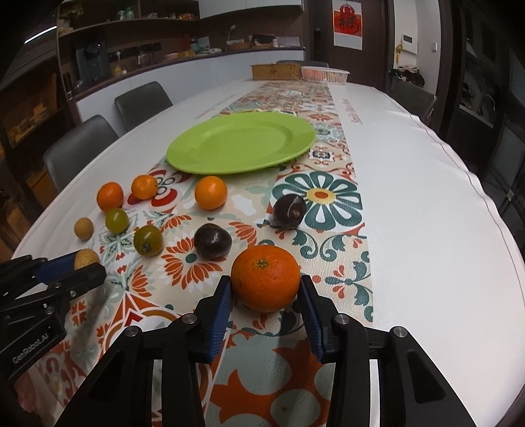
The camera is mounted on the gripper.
[request] Edge to edge, how wide is the large orange at [266, 278]? Roughly is fine. Don't use digits.
[reply] Thirty-seven millimetres
[request] Can you tell how far the long table at [427, 197] is from the camera? Roughly is fine. Don't use digits.
[reply] One hundred ninety-one millimetres
[request] distance camera the large orange at [266, 278]
Roughly is fine. Don't use digits.
[reply] Ninety-nine millimetres
